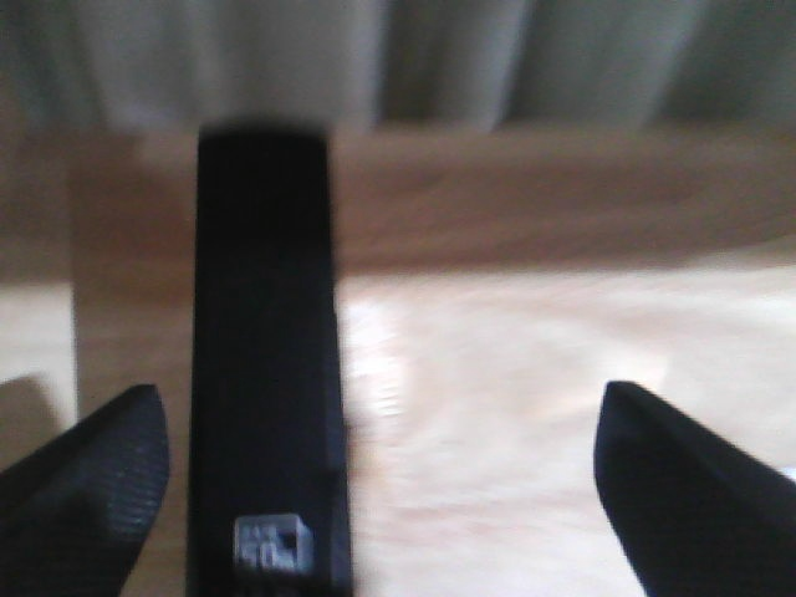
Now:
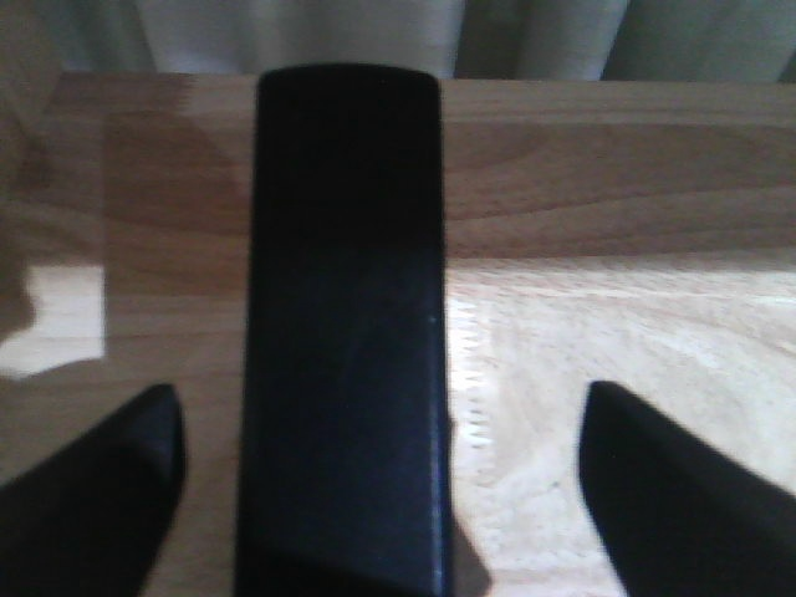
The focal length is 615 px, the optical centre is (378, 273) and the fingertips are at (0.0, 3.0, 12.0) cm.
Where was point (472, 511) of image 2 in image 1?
[384, 466]
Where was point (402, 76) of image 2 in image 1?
[300, 139]
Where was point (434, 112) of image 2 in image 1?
[323, 162]
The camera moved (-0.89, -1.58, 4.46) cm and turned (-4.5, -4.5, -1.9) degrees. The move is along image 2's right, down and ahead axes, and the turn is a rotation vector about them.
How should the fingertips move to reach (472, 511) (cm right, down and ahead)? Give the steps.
Same point in image 1: (384, 466)
Lens distortion: small
Without the rotation = (384, 466) rotated by (4.5, 4.5, 1.9) degrees = (426, 416)
Parallax in y = 416 - 511 = -95 px
Pixels from centre = 416 - 273 = 143 px
Depth = (focal length * move down - pixels from centre * move ahead) / parallax = (615 * (-1.58) - 143 * 4.46) / (-95) = (-971.7 - 637.78) / (-95) = -1609.48 / (-95) = 16.9 cm
Right of the camera = (x - centre x) * depth / focal length = (472 - 378) * 16.9 / 615 = 2.6 cm
Down from the camera = (y - centre y) * depth / focal length = (511 - 273) * 16.9 / 615 = 6.5 cm
Offset = (right, down, depth) - fingertips = (2.6, 6.5, 16.9) - (0.0, 3.0, 12.0) = (2.6, 3.5, 4.9) cm
Between the fingers? no
